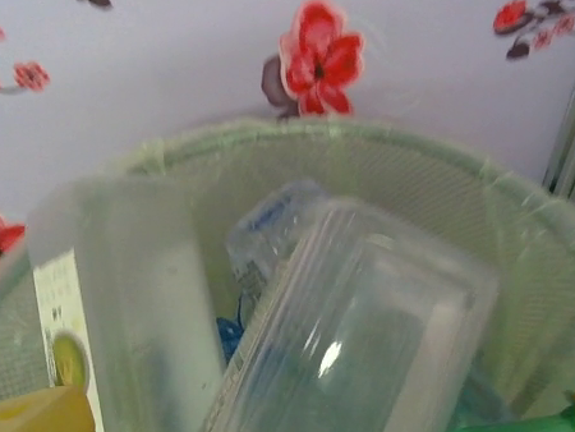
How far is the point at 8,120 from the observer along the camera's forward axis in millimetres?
384

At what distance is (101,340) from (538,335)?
0.619 feet

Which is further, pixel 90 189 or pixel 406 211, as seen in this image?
pixel 406 211

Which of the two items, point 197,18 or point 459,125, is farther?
point 459,125

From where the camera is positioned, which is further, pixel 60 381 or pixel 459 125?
pixel 459 125

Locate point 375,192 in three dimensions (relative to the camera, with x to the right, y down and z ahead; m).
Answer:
(0.049, -0.013, 0.274)

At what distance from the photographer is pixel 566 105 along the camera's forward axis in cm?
50.1

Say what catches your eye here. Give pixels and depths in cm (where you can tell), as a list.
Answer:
- bin [334,141]: 26.2 cm
- clear plastic bottle [346,377]

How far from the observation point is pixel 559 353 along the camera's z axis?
0.211 metres

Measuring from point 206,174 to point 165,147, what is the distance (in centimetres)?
2.5

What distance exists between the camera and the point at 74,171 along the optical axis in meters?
0.429

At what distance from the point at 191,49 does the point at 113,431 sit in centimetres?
28.0

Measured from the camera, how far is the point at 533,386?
0.233 m

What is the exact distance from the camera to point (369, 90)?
43.5 cm

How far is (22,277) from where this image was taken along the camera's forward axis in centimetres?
22.7

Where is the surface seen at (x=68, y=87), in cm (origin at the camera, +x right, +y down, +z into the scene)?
(-16.0, -9.5, 37.5)

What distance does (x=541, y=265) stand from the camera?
0.211m

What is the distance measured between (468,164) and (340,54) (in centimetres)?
20.8
